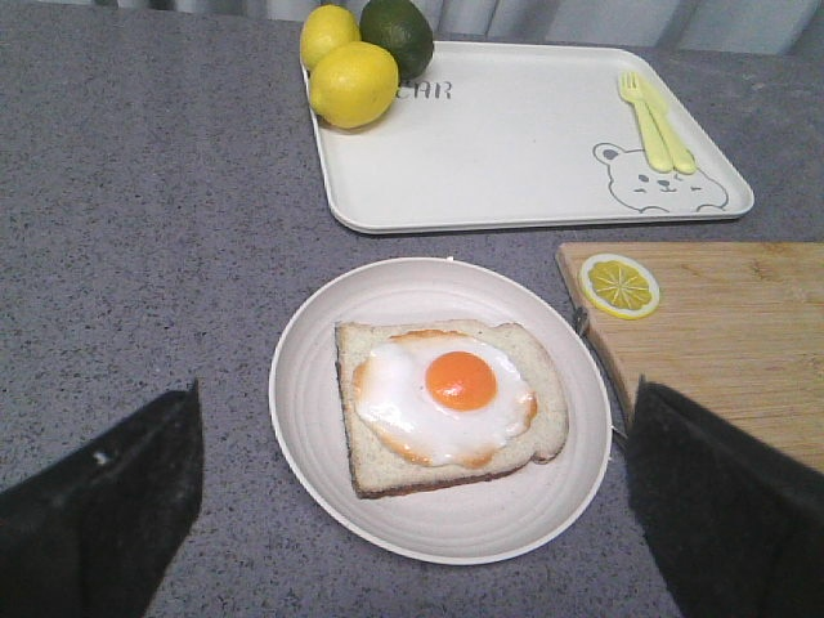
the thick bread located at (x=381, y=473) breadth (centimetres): 13
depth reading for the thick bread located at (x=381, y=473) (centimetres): 34
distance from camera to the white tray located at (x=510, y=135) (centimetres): 58
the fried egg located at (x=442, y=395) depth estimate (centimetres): 36
